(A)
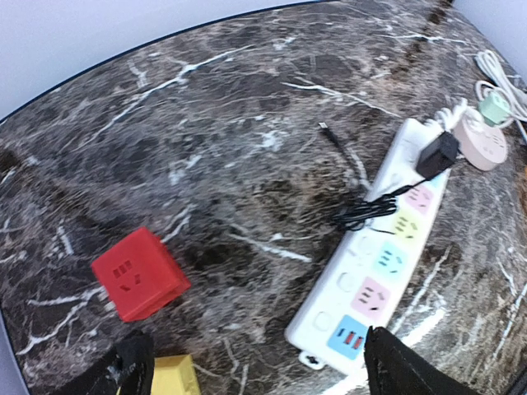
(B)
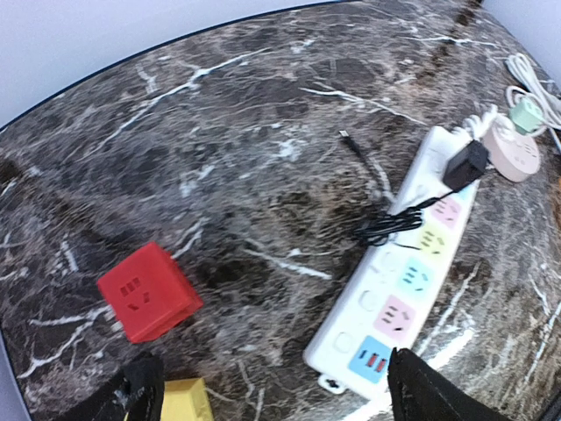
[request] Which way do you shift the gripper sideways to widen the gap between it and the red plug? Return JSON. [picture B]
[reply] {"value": "right"}
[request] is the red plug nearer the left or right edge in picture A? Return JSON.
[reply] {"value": "left"}
